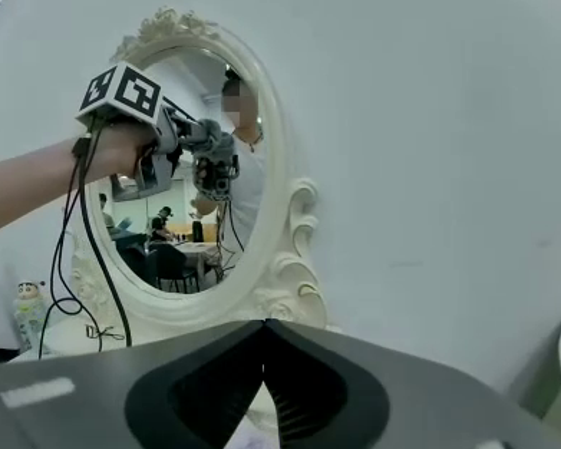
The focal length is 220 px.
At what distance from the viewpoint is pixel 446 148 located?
1.121 ft

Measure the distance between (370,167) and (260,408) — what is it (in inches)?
17.15

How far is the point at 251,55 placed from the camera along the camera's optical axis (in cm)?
33.7

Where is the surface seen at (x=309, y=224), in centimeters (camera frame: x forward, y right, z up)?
(36.2, 4.8, 0.0)

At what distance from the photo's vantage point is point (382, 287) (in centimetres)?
38.2

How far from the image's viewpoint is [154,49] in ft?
1.193

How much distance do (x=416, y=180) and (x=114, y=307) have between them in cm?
70.8

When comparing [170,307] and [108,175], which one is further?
[170,307]

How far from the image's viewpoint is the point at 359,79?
0.338 meters

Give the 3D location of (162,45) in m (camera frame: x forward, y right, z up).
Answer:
(0.359, -0.258, 0.401)

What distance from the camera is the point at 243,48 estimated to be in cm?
33.5

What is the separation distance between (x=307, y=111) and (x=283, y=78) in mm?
77

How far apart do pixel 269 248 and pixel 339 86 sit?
0.314m

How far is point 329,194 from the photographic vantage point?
36.8cm

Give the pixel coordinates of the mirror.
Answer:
(184, 194)

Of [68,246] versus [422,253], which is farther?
[68,246]

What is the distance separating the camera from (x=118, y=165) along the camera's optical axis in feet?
0.703

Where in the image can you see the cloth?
[250, 442]

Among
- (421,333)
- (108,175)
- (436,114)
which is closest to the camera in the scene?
(108,175)
